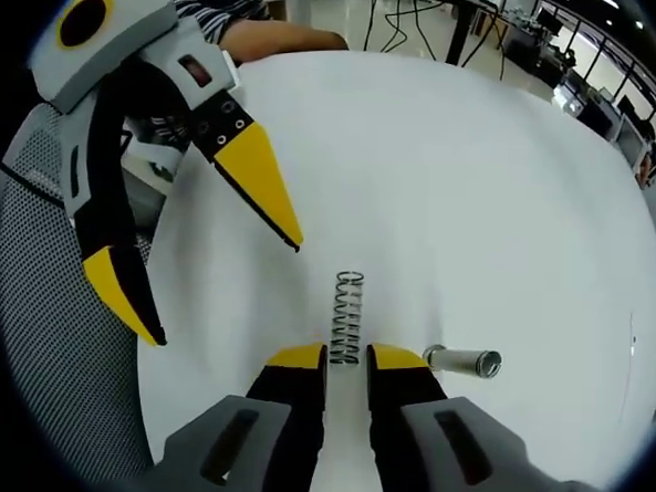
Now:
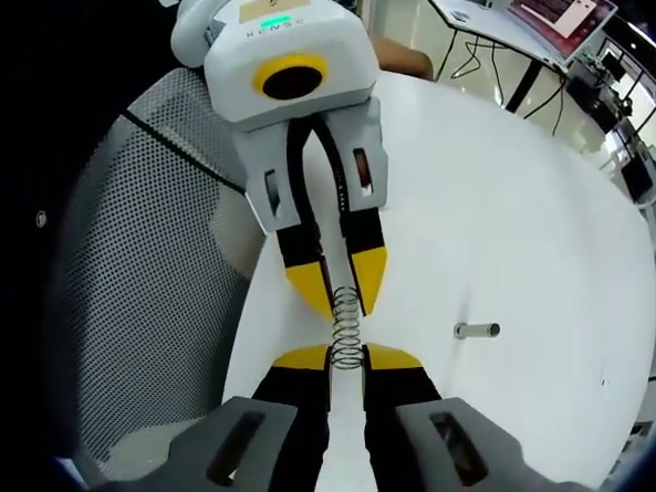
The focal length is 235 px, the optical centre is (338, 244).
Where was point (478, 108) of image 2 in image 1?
[402, 63]
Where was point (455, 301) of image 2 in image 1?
[413, 313]
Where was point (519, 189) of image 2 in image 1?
[475, 134]
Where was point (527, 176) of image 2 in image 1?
[480, 119]
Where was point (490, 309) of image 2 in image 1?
[476, 309]
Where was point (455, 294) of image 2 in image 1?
[410, 303]
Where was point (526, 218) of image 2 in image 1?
[494, 167]
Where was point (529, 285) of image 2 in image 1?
[525, 256]
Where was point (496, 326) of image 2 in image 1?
[492, 356]
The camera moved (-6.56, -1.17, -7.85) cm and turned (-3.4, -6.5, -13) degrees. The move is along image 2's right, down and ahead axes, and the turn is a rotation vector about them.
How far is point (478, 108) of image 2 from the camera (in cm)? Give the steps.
In image 1: (402, 63)
Lens distortion: too large to triangulate
Depth by eye: about 30.8 cm
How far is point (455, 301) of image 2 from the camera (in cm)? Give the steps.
In image 1: (413, 313)
Lens distortion: too large to triangulate
Depth by eye: about 20.7 cm
